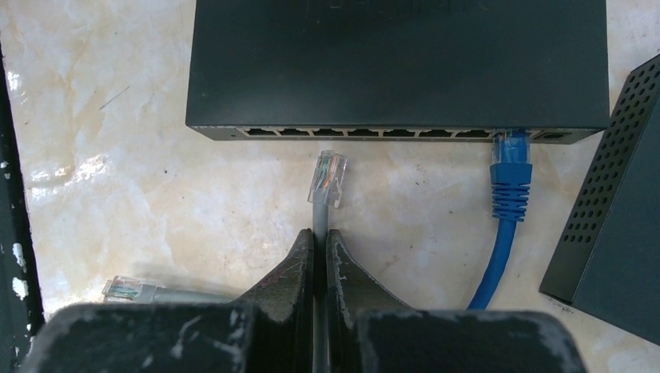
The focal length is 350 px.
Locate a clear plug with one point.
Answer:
(328, 178)

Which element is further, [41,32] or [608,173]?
[41,32]

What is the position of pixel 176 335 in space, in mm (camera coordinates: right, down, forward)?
(-14, 14, 32)

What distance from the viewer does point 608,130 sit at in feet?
0.450

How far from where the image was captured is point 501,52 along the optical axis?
0.412 ft

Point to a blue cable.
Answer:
(510,189)

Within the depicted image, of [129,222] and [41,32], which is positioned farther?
[41,32]

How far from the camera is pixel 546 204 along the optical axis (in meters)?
0.141

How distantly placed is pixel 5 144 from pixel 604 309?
10.90 inches

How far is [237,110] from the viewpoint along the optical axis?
13.8cm

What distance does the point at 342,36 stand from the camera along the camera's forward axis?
135mm

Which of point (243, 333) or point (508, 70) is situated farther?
point (508, 70)

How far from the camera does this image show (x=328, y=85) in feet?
0.439

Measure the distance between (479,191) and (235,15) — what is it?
0.126 meters

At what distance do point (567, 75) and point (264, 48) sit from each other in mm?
114

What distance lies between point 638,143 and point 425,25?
0.278ft

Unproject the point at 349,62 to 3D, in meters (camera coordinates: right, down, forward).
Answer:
(0.008, -0.048, 0.134)

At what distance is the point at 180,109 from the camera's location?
0.170 metres

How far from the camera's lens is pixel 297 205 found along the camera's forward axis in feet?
0.512
